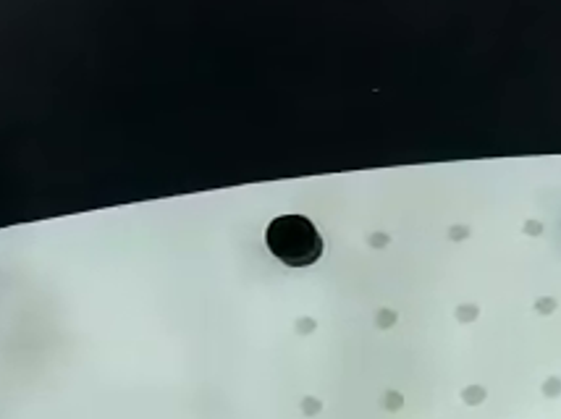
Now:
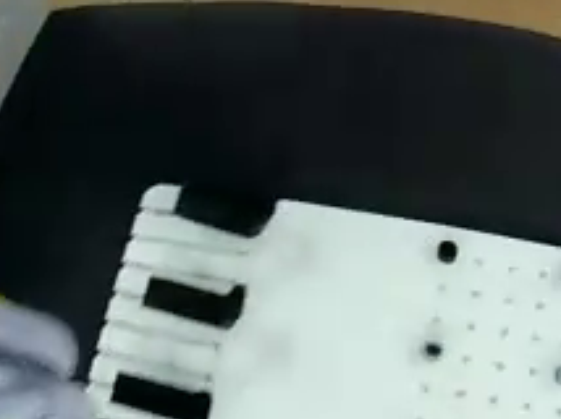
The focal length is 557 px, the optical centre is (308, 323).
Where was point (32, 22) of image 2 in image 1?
out of view
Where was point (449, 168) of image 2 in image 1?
[275, 58]
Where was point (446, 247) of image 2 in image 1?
[289, 228]
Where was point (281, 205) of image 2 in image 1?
out of view
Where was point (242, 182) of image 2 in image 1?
out of view
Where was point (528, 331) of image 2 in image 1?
[526, 374]
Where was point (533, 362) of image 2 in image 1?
out of view
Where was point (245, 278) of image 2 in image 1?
out of view
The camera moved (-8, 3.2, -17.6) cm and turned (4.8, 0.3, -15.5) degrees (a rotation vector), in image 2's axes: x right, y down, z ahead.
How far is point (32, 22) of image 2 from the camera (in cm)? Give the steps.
In image 1: out of view, so can't triangulate
Estimated depth: about 41.7 cm
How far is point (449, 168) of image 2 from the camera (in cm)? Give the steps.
In image 1: (275, 58)
Lens distortion: too large to triangulate
Estimated depth: about 33.6 cm
